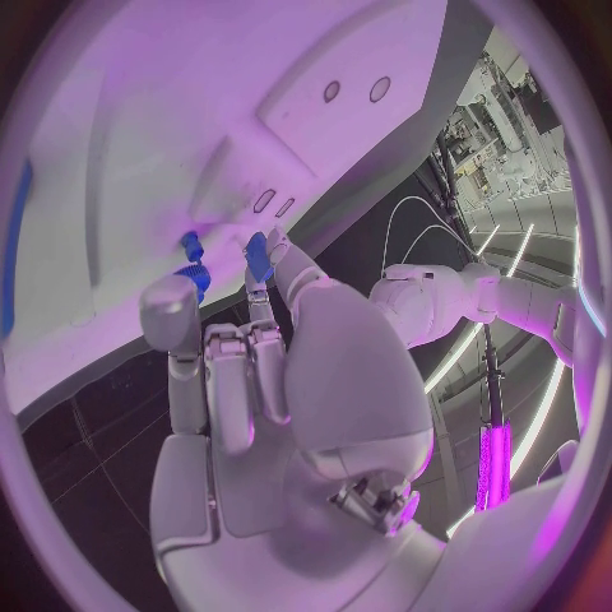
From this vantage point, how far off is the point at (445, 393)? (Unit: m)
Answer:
2.204m
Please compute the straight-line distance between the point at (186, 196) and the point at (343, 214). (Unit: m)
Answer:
0.356m
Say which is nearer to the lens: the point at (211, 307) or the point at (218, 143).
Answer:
the point at (218, 143)
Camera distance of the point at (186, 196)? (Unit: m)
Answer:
0.083m
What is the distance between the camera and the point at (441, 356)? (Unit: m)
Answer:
1.034m
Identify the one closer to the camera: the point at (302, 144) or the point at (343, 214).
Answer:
the point at (302, 144)
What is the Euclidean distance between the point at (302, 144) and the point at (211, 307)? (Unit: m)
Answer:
0.274m
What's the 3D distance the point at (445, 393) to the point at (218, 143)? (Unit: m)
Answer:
3.576m
